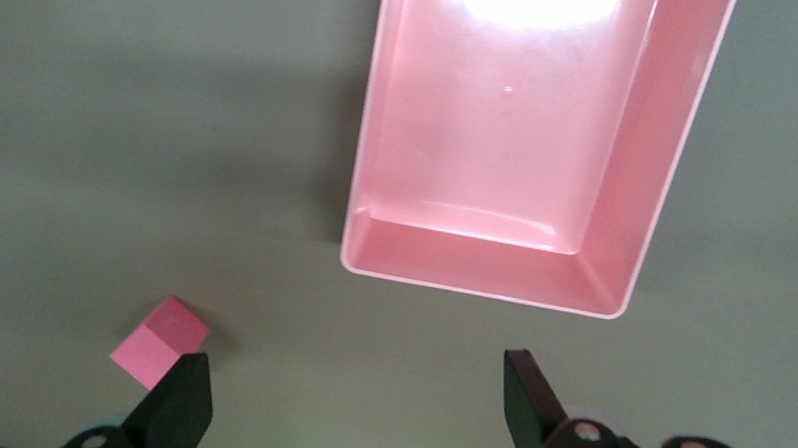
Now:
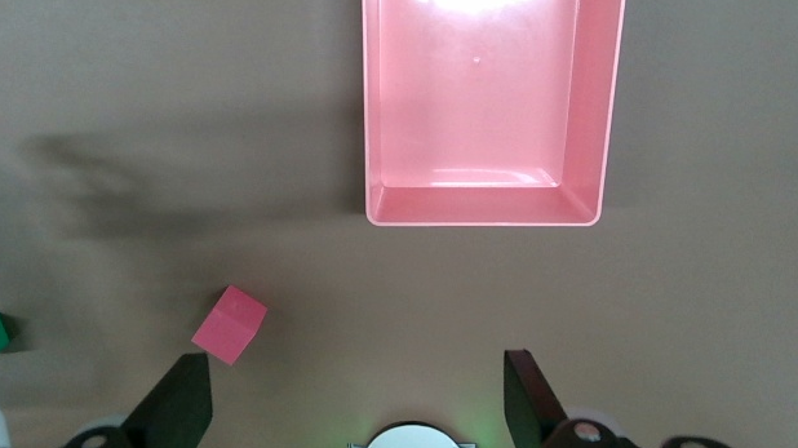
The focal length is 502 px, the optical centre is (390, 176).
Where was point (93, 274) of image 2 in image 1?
[10, 254]
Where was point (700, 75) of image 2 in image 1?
[770, 157]
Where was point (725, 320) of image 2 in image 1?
[734, 440]
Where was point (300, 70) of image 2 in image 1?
[294, 61]
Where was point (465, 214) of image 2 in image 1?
[461, 275]
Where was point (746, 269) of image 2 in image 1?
[773, 387]
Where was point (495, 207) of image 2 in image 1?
[498, 270]
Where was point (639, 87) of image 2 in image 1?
[695, 157]
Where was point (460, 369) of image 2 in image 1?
[419, 438]
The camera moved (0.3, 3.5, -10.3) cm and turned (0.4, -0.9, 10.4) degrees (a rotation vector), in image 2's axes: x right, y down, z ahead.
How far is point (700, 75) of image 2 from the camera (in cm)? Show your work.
In image 1: (770, 157)
Lens distortion: small
Without the rotation = (770, 157) rotated by (-0.4, 0.9, -10.4) degrees = (773, 91)
Shift in x = 773 - 700 = 73 px
Pixels from centre = 773 - 390 = 383 px
Depth = (focal length × move right - pixels from centre × move ahead) / shift = (502 × 0.3 - 383 × (-10.3)) / 73 = (150.6 - (-3944.9)) / 73 = 4095.5 / 73 = 56.1 cm
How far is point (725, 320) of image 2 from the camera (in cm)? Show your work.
In image 1: (734, 440)
Lens distortion: small
Without the rotation = (734, 440) rotated by (-0.4, 0.9, -10.4) degrees = (790, 379)
Shift in x = 790 - 725 = 65 px
Pixels from centre = 790 - 390 = 400 px
Depth = (focal length × move right - pixels from centre × move ahead) / shift = (502 × 0.3 - 400 × (-10.3)) / 65 = (150.6 - (-4120)) / 65 = 4270.6 / 65 = 65.7 cm
